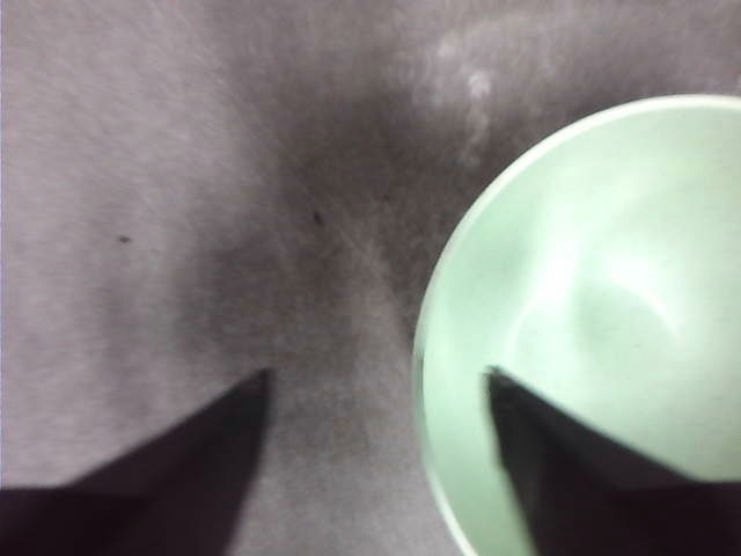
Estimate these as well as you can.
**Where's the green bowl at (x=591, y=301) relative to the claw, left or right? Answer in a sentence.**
In this image, the green bowl at (x=591, y=301) sits on the gripper's right.

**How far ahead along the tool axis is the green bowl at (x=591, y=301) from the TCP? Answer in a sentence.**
Along where the gripper points, the separation between its tips and the green bowl at (x=591, y=301) is 0.073 m.

